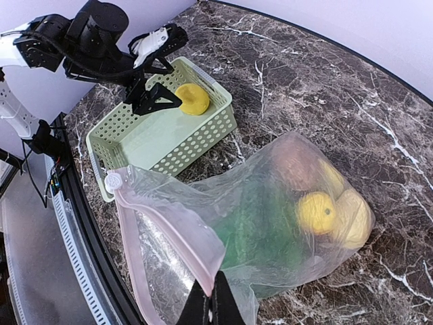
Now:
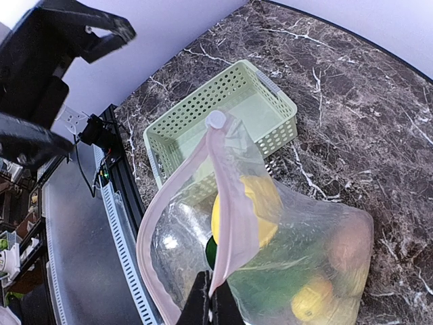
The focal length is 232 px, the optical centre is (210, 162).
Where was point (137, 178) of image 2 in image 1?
[84, 184]
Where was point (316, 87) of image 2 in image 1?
[258, 80]
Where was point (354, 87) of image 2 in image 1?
[297, 77]
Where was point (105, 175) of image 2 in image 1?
[56, 184]
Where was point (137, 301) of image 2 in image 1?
[93, 310]
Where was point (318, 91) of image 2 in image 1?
[260, 84]
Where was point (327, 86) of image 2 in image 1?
[270, 78]
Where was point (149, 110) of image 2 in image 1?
[96, 115]
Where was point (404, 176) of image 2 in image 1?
[353, 161]
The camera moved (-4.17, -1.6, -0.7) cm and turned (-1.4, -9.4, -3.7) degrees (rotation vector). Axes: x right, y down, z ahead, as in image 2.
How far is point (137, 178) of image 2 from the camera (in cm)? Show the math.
Same point in image 1: (84, 184)
Lens distortion: too large to triangulate
Depth by eye ≈ 59.9 cm
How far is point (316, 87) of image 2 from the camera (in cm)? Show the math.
Same point in image 1: (258, 80)
Lens distortion: too large to triangulate
Depth by eye ≈ 46.1 cm
